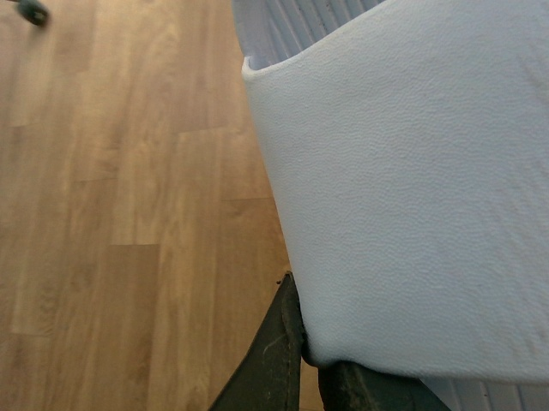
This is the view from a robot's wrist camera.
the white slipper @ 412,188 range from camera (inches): 2.4
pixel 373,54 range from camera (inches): 2.6
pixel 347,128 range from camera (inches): 2.7
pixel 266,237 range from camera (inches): 20.5
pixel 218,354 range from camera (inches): 20.2
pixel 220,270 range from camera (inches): 21.1
